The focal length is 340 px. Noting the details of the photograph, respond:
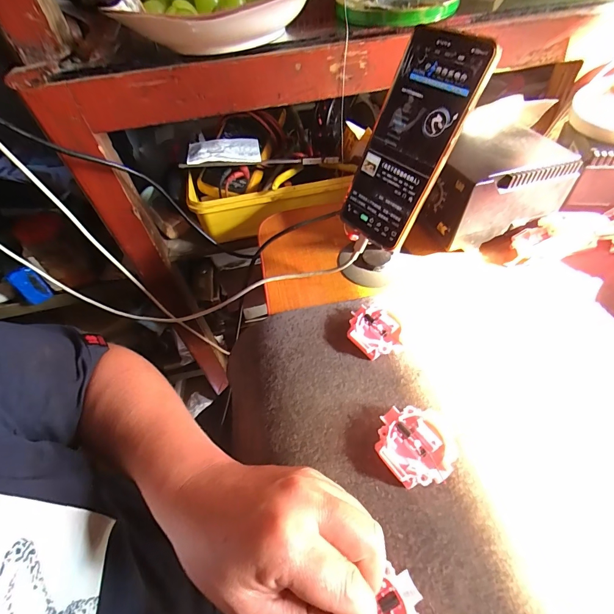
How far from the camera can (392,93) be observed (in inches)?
11.62

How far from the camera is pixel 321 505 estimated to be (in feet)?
0.603

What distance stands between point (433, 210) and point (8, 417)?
0.412m

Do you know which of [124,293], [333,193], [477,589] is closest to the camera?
[477,589]

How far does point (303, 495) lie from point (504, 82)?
72.9 centimetres

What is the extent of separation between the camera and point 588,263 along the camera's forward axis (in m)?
0.362

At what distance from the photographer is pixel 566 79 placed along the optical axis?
1.377 feet

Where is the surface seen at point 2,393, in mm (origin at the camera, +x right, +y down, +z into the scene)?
(-195, 55, 220)

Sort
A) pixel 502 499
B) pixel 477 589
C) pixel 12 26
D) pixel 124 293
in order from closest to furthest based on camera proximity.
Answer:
1. pixel 477 589
2. pixel 502 499
3. pixel 12 26
4. pixel 124 293

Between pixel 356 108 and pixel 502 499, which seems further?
pixel 356 108

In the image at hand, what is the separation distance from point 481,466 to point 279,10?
403 millimetres

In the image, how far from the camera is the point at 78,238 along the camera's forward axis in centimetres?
57.6

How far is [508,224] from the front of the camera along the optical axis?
1.246 ft

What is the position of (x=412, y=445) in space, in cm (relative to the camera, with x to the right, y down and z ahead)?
(7.6, 9.9, 24.6)

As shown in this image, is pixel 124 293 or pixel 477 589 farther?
pixel 124 293

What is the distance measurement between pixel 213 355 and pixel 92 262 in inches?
10.88

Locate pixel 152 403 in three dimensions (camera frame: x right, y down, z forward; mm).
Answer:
(-127, 79, 282)

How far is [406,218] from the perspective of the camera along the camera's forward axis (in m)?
0.305

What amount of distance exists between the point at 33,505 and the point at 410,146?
365mm

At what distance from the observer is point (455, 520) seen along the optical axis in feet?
0.741

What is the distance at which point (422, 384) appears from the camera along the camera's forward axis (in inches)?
11.37

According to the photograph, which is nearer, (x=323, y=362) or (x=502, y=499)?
(x=502, y=499)

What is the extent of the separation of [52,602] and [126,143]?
58.0 cm
